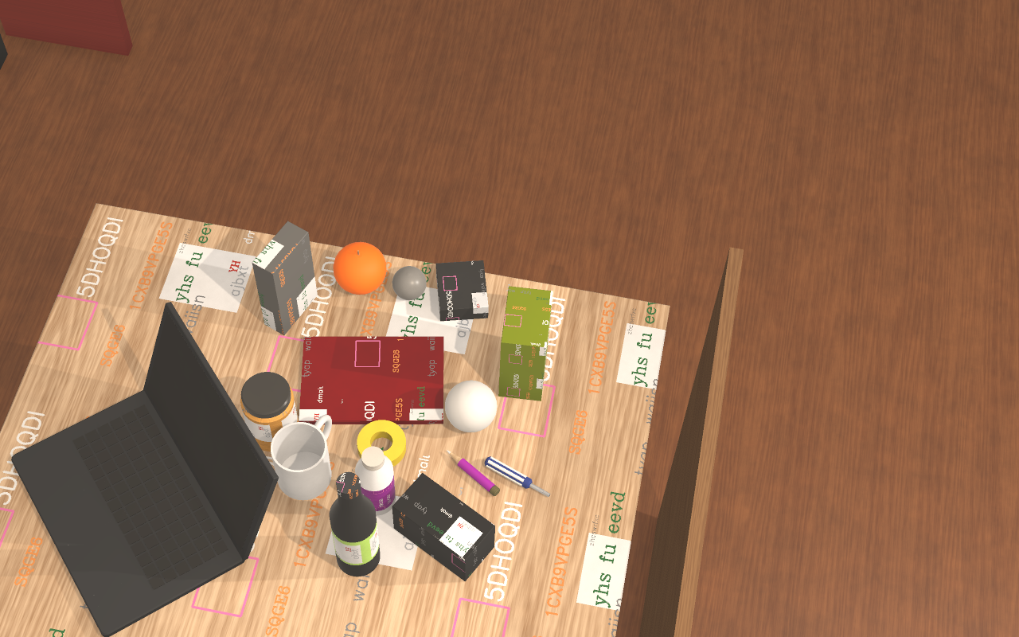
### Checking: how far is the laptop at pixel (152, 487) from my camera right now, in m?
The laptop at pixel (152, 487) sits about 2.13 m away.

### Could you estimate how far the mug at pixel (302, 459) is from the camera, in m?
Approximately 2.17 m.

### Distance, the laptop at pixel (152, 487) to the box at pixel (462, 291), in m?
About 0.53 m, straight-line.

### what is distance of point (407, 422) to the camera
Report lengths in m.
Somewhere near 2.20 m.

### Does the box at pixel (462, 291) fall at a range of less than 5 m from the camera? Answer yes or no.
yes

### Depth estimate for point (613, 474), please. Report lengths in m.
Somewhere near 2.17 m.

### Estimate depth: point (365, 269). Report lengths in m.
It's about 2.27 m away.

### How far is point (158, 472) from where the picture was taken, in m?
About 2.14 m.

